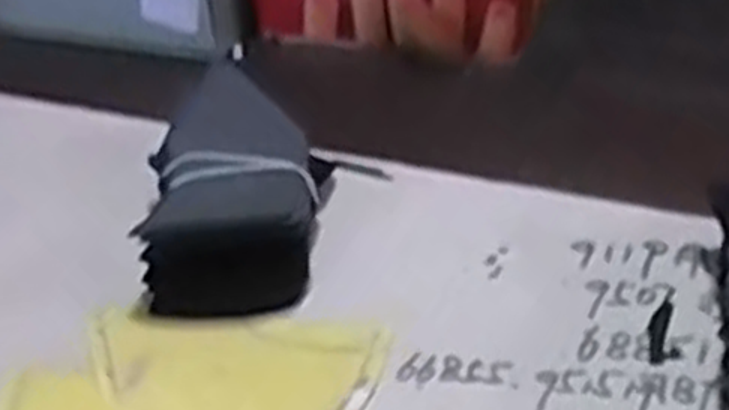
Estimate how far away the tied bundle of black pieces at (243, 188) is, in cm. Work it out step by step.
Endpoints: (230, 58), (230, 316)
Real span ≈ 12.9 cm
Span in the image = 316 − 58 = 258 px
Focal length ≈ 1140 px
Distance from the camera = focal length × real span / span in the image = 1140 × 12.9 / 258 = 57.0 cm
